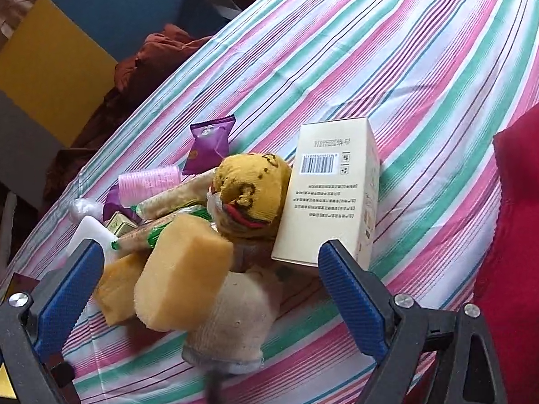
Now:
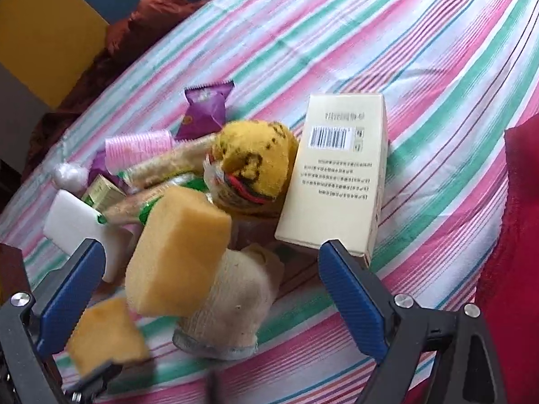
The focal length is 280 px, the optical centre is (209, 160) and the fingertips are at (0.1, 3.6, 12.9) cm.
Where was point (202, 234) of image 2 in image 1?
[205, 255]
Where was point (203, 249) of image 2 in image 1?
[205, 269]
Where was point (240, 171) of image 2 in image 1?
[236, 200]
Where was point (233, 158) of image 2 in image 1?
[229, 189]
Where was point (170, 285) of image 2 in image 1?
[176, 303]
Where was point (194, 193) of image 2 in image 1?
[198, 220]
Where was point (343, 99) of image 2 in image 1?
[330, 126]
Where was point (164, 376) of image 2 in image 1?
[176, 394]
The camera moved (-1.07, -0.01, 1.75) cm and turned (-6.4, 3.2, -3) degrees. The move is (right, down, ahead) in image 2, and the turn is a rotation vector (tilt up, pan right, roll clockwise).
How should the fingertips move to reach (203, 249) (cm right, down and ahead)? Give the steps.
Same point in image 1: (205, 269)
Lens distortion: small
Without the rotation = (205, 269) rotated by (6.4, -3.2, 3) degrees = (185, 234)
Parallax in x = 185 − 203 = -18 px
Pixels from centre = 185 − 209 = -24 px
Depth = (focal length × move right − pixels from centre × move ahead) / parallax = (280 × (-1.07) − (-24) × 1.75) / (-18) = (-299.6 − (-42)) / (-18) = -257.6 / (-18) = 14.3 cm
Right of the camera ≈ -0.3 cm
Down from the camera ≈ 4.7 cm
From the fingertips = (right, down, depth) − fingertips = (-0.3, 4.7, 14.3) − (0.1, 3.6, 12.9) = (-0.4, 1.1, 1.4) cm
Would closing now pinch that exact spot? maybe
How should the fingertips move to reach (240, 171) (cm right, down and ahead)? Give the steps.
Same point in image 1: (236, 200)
Lens distortion: small
Without the rotation = (236, 200) rotated by (6.4, -3.2, 3) degrees = (219, 169)
Parallax in x = 219 − 240 = -21 px
Pixels from centre = 219 − 209 = 10 px
Depth = (focal length × move right − pixels from centre × move ahead) / parallax = (280 × (-1.07) − 10 × 1.75) / (-21) = (-299.6 − 17.5) / (-21) = -317.1 / (-21) = 15.1 cm
Right of the camera = (x − centre x) × depth / focal length = (240 − 209) × 15.1 / 280 = 1.7 cm
Down from the camera = (y − centre y) × depth / focal length = (171 − 160) × 15.1 / 280 = 0.6 cm
From the fingertips = (right, down, depth) − fingertips = (1.7, 0.6, 15.1) − (0.1, 3.6, 12.9) = (1.6, -3.0, 2.2) cm
Would closing now pinch that exact spot? no
